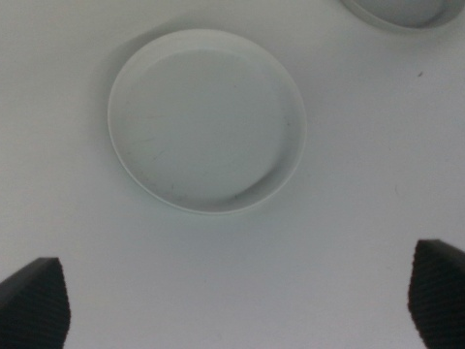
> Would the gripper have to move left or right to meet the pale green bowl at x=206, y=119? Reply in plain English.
Relative to the end effector, the pale green bowl at x=206, y=119 falls on the left.
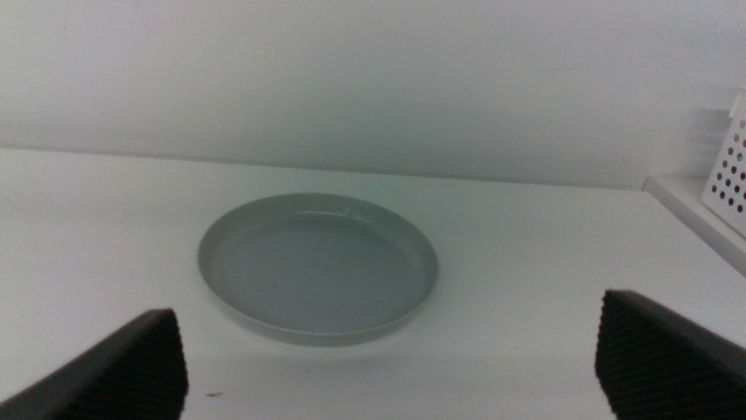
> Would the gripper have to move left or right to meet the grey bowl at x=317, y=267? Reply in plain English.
Relative to the end effector, the grey bowl at x=317, y=267 falls on the left.
